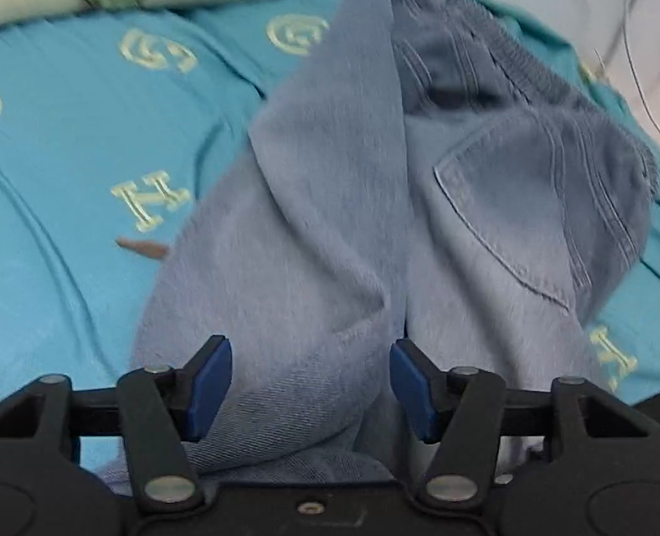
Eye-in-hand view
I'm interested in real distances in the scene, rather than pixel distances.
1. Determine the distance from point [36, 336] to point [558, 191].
33.1 cm
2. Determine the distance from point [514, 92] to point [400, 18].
11.8 cm
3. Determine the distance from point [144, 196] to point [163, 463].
24.6 cm
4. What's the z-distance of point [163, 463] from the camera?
6.6 cm
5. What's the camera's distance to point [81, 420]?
8.6 cm
